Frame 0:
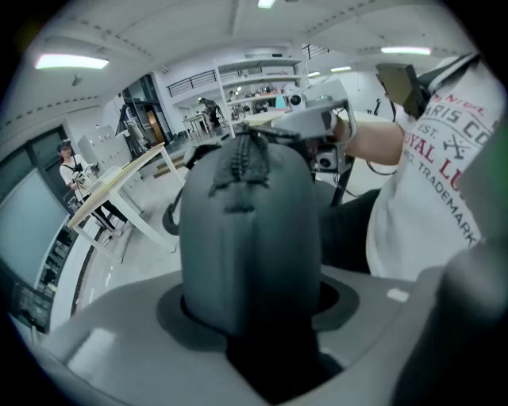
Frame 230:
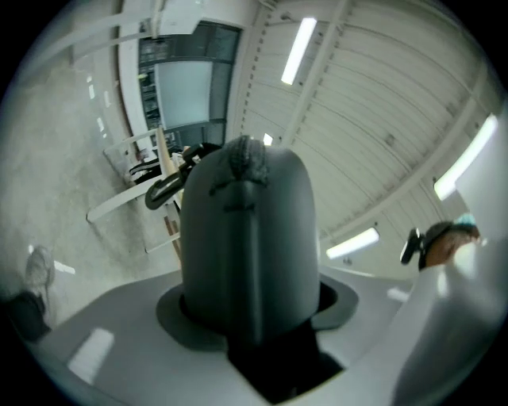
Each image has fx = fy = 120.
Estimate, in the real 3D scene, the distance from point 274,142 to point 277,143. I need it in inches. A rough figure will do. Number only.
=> 2
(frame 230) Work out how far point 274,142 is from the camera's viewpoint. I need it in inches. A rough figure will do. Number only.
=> 75
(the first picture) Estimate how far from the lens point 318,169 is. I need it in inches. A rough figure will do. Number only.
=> 7
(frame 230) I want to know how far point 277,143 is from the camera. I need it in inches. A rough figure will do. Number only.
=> 74
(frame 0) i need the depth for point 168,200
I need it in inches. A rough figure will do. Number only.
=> 55
